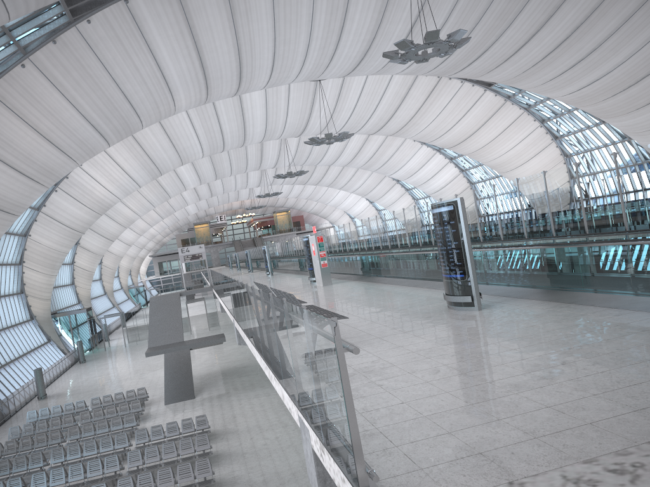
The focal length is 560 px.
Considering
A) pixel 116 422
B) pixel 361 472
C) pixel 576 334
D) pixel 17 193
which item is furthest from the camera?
pixel 17 193

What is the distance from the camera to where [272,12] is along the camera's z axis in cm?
2735

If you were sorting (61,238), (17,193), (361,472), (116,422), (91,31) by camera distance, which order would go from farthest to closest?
(61,238), (17,193), (91,31), (116,422), (361,472)

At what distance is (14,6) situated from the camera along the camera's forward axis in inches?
605

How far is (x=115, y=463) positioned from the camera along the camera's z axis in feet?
61.1

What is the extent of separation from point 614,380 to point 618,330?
6.21 ft

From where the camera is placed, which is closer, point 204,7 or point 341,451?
point 341,451

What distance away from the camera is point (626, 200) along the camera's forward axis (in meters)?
9.22

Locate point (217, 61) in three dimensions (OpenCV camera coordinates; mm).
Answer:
(-5556, -9391, 29067)

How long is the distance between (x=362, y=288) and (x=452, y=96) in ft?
121

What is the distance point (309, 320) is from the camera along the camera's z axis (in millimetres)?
4031

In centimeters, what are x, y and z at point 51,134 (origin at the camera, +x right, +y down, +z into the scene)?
(-1321, -525, 2715)

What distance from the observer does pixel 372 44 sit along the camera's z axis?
3200cm

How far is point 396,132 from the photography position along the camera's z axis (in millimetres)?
54697

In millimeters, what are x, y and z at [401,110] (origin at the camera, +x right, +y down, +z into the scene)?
(6817, -11852, 50170)

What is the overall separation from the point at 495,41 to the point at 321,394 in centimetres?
3355

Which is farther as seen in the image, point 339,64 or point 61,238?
point 61,238

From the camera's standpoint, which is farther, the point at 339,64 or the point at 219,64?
the point at 339,64

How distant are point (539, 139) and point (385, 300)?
45.2 metres

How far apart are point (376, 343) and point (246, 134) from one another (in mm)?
43161

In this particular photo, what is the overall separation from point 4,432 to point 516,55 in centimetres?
3512

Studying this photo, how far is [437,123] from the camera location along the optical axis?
52316mm

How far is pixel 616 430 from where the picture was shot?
366 cm
